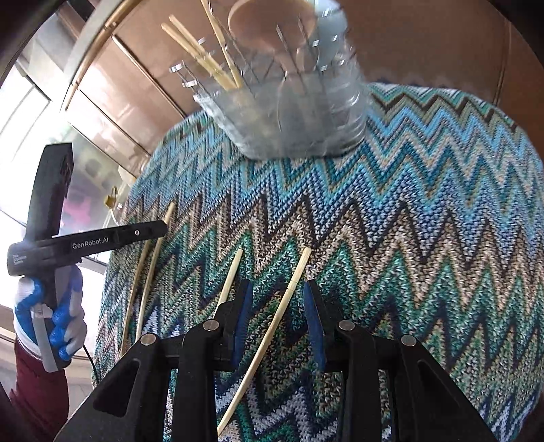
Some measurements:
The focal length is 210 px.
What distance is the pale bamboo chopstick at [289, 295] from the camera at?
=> The pale bamboo chopstick at [289, 295] sits about 14.9 cm away.
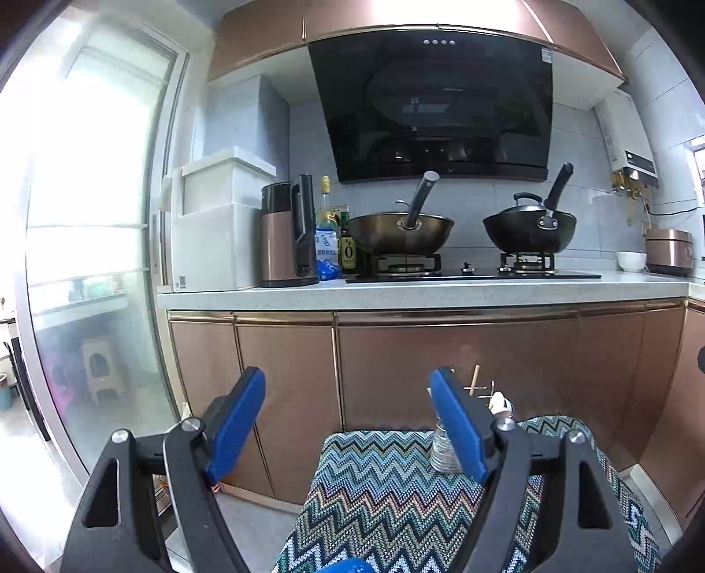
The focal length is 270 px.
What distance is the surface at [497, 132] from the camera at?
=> The surface at [497, 132] sits about 64.5 cm away.
